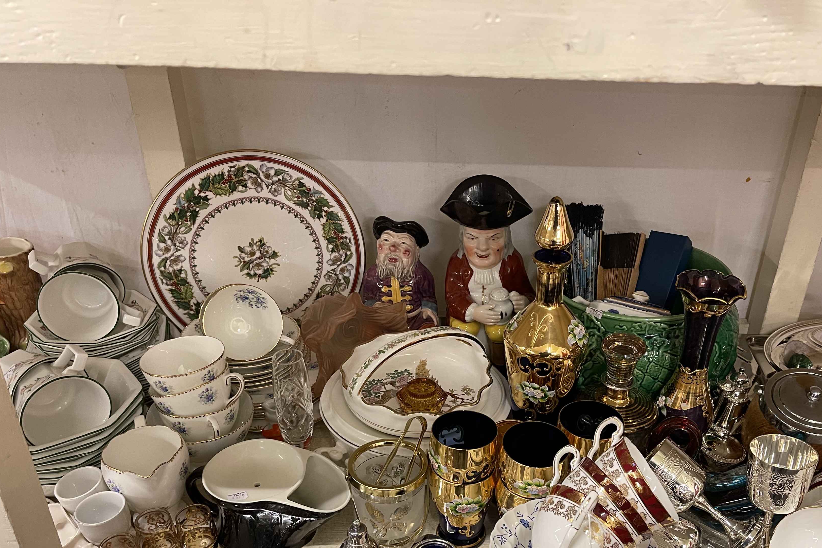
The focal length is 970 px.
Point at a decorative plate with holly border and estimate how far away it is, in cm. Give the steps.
Location: (249, 234)
Edge pixels: (143, 238), (359, 230)
Size in the image = sqrt((359 - 143)**2 + (238 - 230)**2) = 216 px
Actual size ~ 28.5 cm
Distance = focal length * actual size / size in the image = 970 * 28.5 / 216 = 128.0 cm
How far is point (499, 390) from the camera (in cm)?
120.7
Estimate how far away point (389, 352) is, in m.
1.19
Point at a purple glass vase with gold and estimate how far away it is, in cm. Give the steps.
Location: (699, 340)
Edge pixels: (686, 416), (711, 269)
Size in the image = sqrt((711 - 686)**2 + (416 - 269)**2) = 149 px
Actual size ~ 17.2 cm
Distance = focal length * actual size / size in the image = 970 * 17.2 / 149 = 112.0 cm
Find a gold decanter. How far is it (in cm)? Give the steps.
Location: (544, 324)
Edge pixels: (534, 416), (559, 197)
Size in the image = sqrt((559 - 534)**2 + (416 - 197)**2) = 220 px
Actual size ~ 25.6 cm
Distance = focal length * actual size / size in the image = 970 * 25.6 / 220 = 112.9 cm
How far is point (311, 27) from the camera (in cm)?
71.7
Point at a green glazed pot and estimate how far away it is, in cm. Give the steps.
Location: (656, 339)
Edge pixels: (584, 356), (738, 321)
Size in the image = sqrt((738 - 584)**2 + (356 - 321)**2) = 158 px
Actual size ~ 19.1 cm
Distance = focal length * actual size / size in the image = 970 * 19.1 / 158 = 117.3 cm
